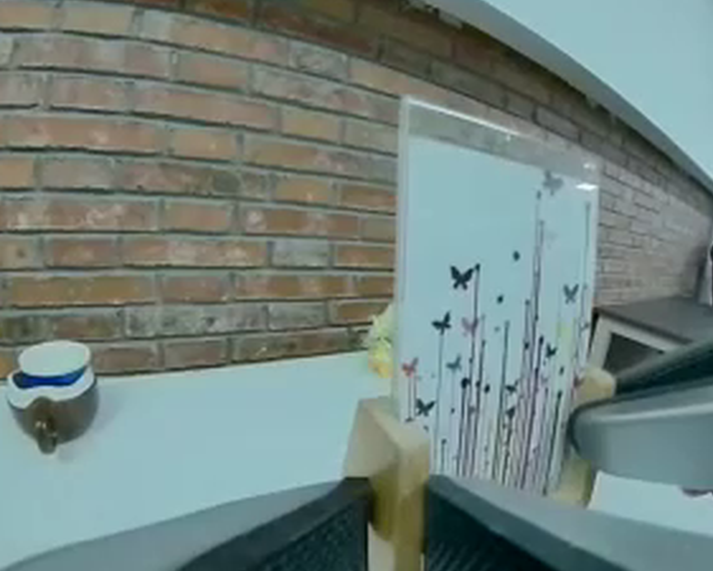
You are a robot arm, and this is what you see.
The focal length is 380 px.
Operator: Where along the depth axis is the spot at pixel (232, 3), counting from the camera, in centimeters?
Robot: 54.1 centimeters
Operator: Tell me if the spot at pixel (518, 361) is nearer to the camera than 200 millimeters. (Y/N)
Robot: Y
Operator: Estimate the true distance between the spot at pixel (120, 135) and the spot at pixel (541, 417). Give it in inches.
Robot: 25.4 inches
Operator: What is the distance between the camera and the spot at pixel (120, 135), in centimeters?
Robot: 52.3 centimeters
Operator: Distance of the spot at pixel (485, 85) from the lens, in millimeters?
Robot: 813 millimeters
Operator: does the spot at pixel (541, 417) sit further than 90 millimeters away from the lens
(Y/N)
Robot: Y
